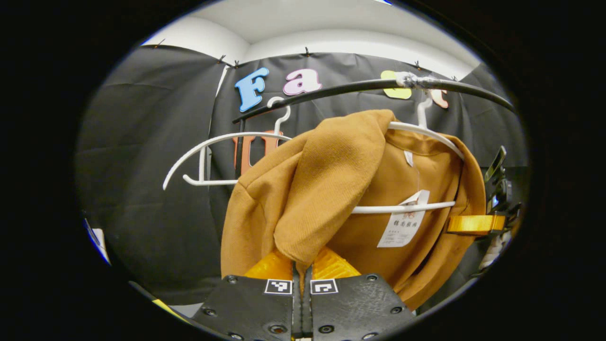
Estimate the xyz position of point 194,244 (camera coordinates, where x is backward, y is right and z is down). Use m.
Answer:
(-0.624, -0.657, 0.474)

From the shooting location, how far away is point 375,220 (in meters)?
0.148

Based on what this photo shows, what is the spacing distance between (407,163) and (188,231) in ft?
3.212

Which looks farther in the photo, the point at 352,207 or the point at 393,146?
the point at 393,146

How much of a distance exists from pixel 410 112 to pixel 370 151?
2.367 ft

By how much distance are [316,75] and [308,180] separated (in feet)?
2.631

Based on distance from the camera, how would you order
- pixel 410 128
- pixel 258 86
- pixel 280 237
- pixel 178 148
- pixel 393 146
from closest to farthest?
pixel 280 237 < pixel 410 128 < pixel 393 146 < pixel 178 148 < pixel 258 86

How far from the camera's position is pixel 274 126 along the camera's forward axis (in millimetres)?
694

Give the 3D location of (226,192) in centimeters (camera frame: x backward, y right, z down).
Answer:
(-75.1, -43.6, 11.6)

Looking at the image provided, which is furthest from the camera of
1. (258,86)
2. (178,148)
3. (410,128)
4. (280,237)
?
(258,86)

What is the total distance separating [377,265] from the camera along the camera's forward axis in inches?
6.06

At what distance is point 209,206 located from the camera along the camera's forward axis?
747mm

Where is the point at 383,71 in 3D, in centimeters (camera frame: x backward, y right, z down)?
(-56.4, 41.6, -62.6)

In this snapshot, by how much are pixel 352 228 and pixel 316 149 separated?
0.338ft

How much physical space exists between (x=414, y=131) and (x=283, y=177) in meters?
0.140

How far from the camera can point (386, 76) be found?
0.562 m

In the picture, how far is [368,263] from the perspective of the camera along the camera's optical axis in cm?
15.3

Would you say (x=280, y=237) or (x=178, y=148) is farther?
(x=178, y=148)

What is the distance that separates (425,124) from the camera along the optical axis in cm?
11.7

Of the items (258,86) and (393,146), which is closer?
(393,146)

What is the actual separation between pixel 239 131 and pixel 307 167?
309 millimetres

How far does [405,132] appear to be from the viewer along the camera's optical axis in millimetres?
137

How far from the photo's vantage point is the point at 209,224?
733mm
